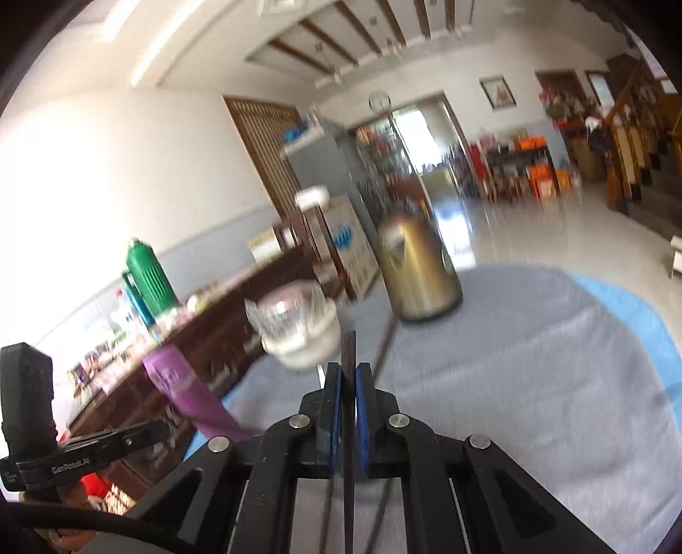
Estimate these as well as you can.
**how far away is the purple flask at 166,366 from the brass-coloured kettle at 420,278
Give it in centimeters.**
45 centimeters

